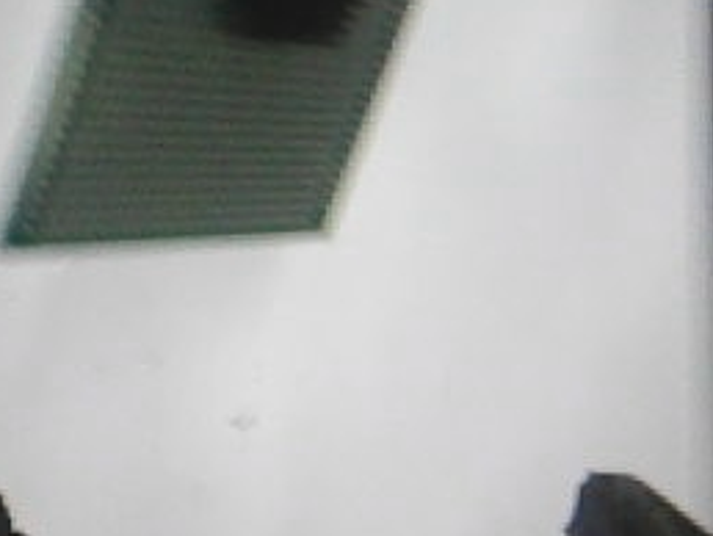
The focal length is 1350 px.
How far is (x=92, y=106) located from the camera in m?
0.12

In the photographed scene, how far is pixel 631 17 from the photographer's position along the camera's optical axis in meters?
0.37

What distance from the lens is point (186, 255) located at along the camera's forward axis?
1.130 feet

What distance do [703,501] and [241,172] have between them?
204 mm

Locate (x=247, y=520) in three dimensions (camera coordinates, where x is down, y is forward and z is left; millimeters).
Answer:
(59, 316, 26)

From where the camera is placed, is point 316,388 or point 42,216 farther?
point 316,388

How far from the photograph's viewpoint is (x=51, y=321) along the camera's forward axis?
33.8cm

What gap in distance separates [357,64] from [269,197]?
0.057ft

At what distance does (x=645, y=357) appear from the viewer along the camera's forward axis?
328 millimetres

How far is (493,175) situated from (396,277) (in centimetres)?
3.8

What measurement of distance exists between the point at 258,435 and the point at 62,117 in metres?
0.21

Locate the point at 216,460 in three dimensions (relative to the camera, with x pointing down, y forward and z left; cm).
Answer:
(4.6, 32.2, 3.3)

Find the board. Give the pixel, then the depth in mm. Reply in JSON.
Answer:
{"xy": [211, 73], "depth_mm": 131}

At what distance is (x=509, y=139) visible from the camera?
0.35 meters

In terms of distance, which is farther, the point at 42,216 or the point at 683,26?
the point at 683,26

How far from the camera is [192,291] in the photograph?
34.0 centimetres

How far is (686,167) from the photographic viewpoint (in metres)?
0.35

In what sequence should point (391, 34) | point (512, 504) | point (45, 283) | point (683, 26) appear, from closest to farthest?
point (391, 34), point (512, 504), point (45, 283), point (683, 26)
